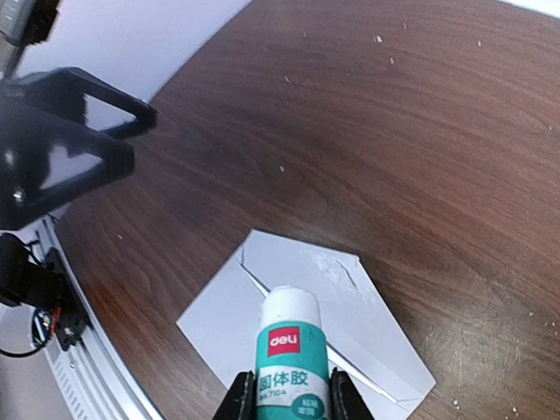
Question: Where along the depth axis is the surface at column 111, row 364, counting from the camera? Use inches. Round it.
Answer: 13 inches

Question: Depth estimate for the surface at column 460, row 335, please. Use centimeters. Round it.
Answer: 21 centimeters

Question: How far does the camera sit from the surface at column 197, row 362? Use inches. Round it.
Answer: 11 inches

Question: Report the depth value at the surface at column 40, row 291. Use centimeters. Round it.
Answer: 37 centimeters

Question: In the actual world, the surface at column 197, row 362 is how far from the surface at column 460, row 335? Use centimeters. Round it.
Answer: 24 centimeters

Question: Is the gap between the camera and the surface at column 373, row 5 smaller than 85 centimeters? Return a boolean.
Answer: true

